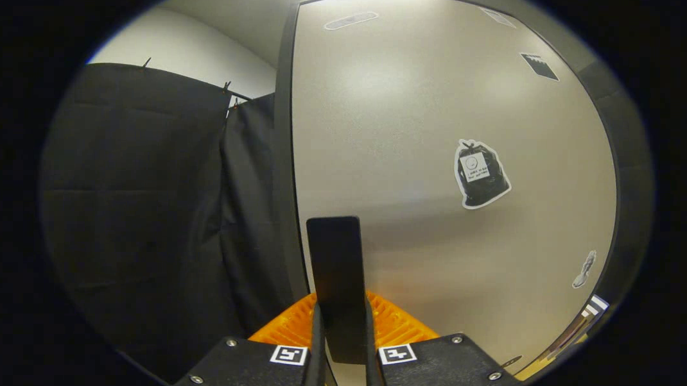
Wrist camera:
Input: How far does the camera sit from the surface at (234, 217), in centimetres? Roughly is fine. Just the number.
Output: 96
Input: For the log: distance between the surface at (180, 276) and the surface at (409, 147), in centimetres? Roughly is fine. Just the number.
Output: 105
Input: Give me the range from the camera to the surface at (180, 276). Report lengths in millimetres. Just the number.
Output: 661
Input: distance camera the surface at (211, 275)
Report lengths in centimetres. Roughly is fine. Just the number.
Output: 81
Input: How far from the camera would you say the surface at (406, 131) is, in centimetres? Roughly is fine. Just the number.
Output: 13
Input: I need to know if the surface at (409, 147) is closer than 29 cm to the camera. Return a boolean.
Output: true
